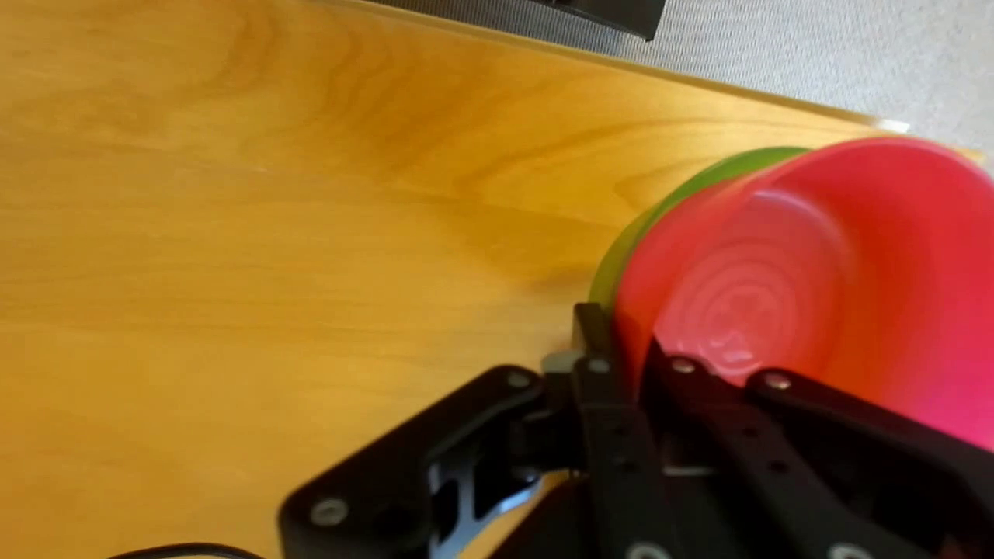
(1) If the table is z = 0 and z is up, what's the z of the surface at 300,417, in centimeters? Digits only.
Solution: 0.0
